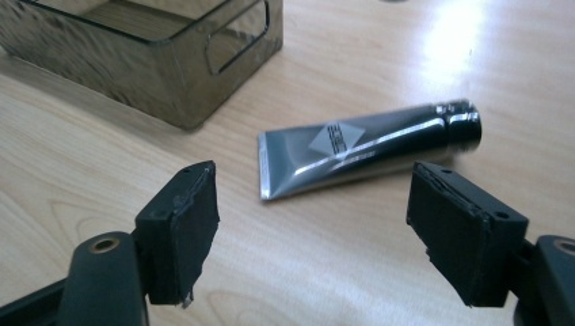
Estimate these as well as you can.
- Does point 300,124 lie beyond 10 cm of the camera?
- Yes.
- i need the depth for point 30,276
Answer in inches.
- 6.5 in.
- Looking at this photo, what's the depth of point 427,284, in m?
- 0.160 m.
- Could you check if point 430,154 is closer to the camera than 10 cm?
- No.
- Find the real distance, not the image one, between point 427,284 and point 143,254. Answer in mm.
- 152 mm.
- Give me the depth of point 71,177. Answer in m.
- 0.208 m.
